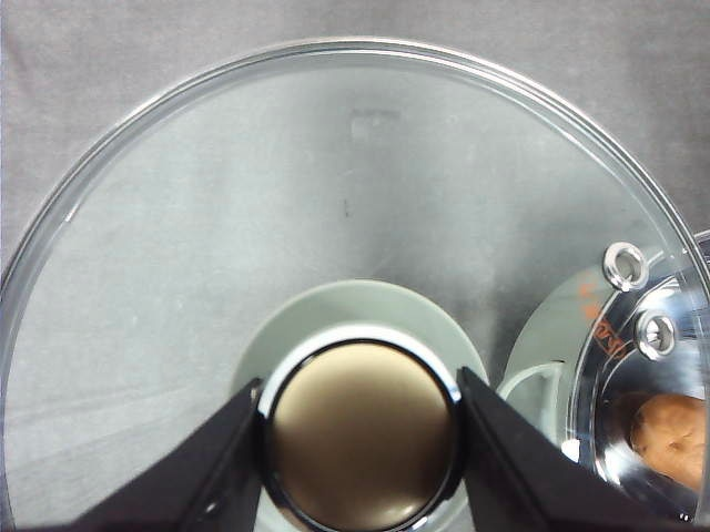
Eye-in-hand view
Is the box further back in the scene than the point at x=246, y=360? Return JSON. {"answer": null}
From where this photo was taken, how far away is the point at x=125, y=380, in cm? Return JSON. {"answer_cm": 39.3}
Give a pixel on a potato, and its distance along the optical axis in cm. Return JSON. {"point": [668, 432], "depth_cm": 30.5}
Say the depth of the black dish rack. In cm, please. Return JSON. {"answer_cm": null}
